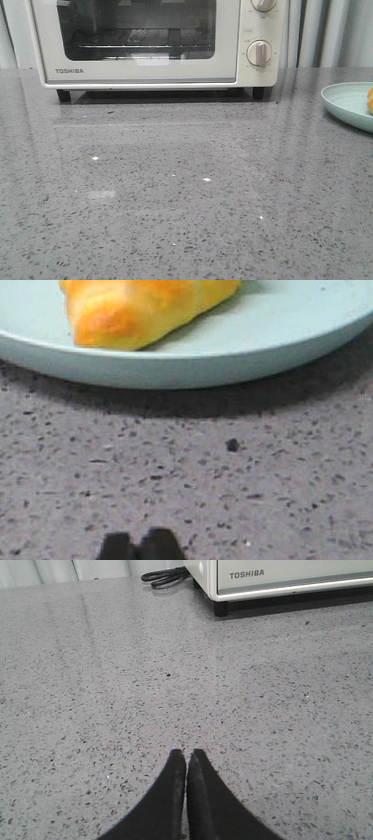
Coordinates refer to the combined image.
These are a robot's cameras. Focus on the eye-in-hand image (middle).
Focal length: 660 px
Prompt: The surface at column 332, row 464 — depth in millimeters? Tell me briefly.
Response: Approximately 202 mm.

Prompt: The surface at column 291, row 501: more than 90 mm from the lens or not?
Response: Yes

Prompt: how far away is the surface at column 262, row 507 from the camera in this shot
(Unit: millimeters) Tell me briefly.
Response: The camera is 187 mm from the surface at column 262, row 507.

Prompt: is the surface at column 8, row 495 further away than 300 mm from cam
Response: No

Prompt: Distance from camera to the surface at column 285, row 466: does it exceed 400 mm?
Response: No

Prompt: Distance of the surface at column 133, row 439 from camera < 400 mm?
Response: Yes

